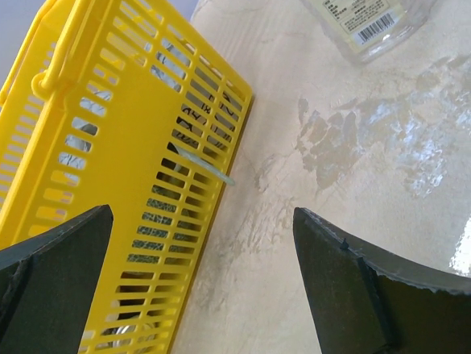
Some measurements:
Which side edge of the image is the bottle at pixel <369, 9> not close to, right or left?
Left
Imagine wiping the image blank with a sideways stroke beginning at the right border. Does the yellow basket at pixel <134, 103> vanish ahead of the centre point?
No
Scanning the image from right to left, would you reach the bottle at pixel <369, 9> after or before the gripper?
Before
